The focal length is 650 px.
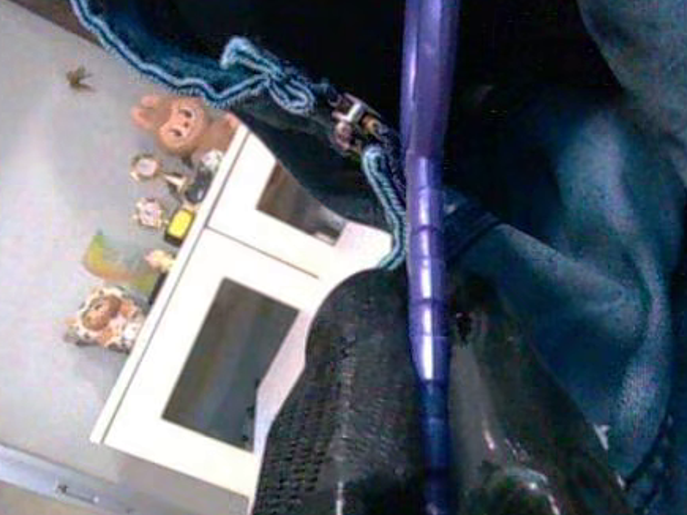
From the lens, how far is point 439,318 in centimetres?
7.6

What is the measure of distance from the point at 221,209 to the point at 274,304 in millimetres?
169

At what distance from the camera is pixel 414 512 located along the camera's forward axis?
2.48 inches

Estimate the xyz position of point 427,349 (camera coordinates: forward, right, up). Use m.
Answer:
(0.073, 0.010, -0.011)

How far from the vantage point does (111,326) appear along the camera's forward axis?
123.3 centimetres

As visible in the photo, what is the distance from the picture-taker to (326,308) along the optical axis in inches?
3.26

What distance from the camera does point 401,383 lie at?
69 millimetres

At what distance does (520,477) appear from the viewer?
5.7 cm

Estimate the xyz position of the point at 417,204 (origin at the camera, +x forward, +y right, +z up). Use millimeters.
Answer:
(86, 10, 7)

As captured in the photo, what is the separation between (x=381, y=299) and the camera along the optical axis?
0.08 metres

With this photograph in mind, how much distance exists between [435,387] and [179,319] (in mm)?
944

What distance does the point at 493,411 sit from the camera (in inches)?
2.46

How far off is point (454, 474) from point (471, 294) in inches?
0.96

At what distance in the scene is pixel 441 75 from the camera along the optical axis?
91 mm

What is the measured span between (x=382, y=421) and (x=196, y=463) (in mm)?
954

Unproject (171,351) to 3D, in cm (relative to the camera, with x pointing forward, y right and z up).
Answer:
(96.4, -25.7, -14.1)
